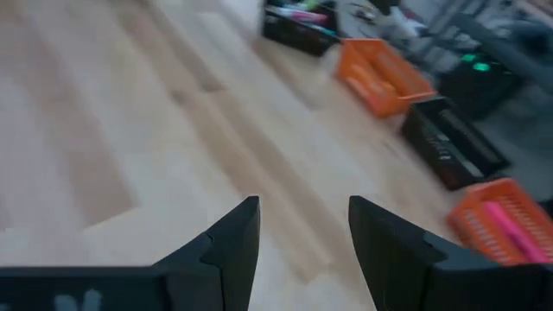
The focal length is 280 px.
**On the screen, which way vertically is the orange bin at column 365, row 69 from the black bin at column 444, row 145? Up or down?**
Up.

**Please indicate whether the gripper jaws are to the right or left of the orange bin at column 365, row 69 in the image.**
Left.

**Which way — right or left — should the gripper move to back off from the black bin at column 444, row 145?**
Left.

